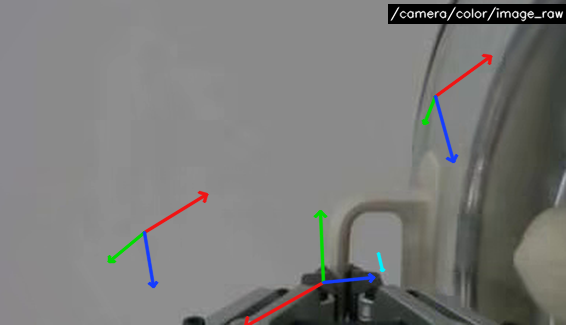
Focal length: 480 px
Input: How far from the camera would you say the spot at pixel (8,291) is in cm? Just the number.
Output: 57.1
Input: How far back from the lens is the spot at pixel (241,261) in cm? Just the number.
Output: 55.8
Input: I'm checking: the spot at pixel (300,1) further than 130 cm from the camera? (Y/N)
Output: N.
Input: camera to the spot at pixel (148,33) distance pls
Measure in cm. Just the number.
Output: 56.1
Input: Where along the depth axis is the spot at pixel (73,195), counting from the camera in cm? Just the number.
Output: 56.7
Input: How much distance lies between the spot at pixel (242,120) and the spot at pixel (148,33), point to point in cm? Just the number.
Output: 14.6
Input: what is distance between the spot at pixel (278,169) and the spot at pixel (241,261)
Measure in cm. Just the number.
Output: 11.3
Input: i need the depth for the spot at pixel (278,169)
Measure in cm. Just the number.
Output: 55.6
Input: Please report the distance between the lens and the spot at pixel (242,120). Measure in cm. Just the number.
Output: 55.7
